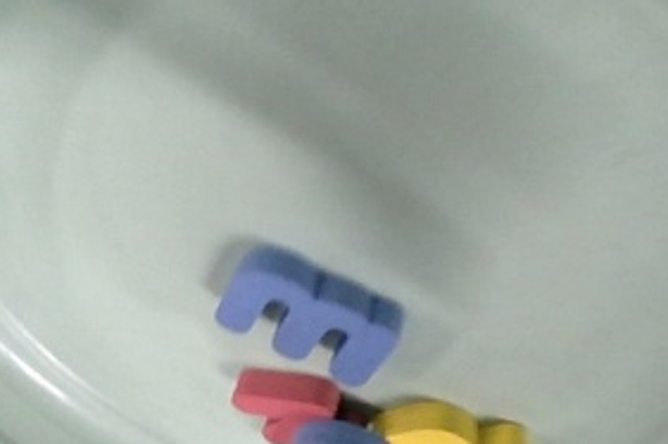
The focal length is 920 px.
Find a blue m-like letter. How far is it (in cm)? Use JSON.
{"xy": [305, 314], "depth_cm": 19.1}
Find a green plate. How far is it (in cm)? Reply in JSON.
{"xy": [319, 53], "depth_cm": 15.2}
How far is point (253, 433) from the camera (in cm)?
23.5
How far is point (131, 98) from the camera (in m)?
0.166
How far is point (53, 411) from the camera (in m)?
0.229
